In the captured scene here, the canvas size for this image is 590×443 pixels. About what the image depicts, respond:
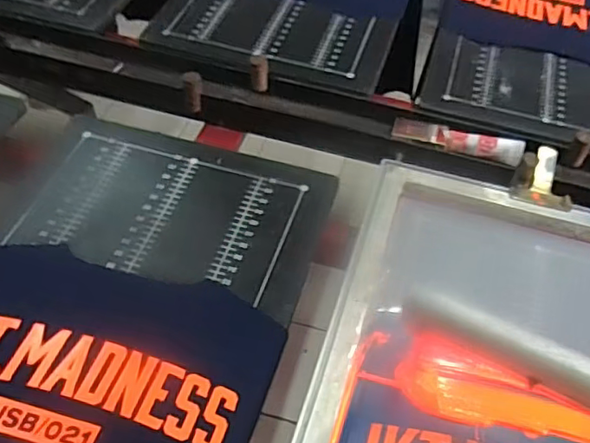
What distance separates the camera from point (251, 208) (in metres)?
0.75

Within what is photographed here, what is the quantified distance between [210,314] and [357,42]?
0.58 meters

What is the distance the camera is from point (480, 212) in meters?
0.73

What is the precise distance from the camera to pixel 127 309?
64.5 cm

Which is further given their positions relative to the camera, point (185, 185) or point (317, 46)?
point (317, 46)

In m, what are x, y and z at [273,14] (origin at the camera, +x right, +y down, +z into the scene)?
(-0.034, -0.343, 1.043)

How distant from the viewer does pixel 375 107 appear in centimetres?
87.7

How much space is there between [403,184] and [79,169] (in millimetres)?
427

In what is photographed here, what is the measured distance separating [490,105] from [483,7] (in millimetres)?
276

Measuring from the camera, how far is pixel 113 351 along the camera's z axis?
60.4 centimetres

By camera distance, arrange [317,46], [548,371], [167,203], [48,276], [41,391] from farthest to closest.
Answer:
[317,46] → [167,203] → [48,276] → [41,391] → [548,371]

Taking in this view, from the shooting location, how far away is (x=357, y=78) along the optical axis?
946mm

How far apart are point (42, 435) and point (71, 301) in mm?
163

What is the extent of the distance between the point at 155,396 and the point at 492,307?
0.40 m

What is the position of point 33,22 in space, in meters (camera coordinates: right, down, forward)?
(-0.410, -0.302, 0.975)

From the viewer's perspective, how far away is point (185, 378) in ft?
1.90

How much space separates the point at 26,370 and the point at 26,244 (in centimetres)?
17.6

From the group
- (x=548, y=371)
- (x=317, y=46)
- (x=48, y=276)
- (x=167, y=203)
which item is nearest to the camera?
(x=548, y=371)

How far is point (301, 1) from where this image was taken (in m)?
1.08

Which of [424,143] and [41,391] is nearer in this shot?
[41,391]

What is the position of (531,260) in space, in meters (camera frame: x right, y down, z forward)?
(0.299, 0.052, 0.697)

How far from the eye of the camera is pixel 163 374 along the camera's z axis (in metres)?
0.58
